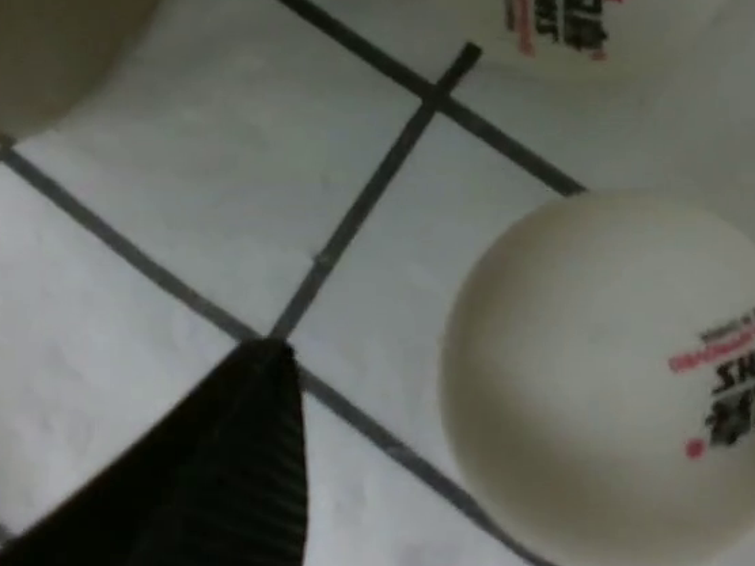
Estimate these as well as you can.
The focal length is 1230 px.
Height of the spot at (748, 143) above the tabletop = 0mm
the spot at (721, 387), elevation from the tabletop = 33mm
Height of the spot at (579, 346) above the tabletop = 35mm
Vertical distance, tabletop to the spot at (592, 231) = 28mm
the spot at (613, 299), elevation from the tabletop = 33mm
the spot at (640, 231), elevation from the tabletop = 29mm
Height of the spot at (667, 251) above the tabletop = 30mm
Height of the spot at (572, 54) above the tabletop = 25mm
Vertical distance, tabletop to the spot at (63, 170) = 0mm
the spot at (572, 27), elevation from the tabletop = 29mm
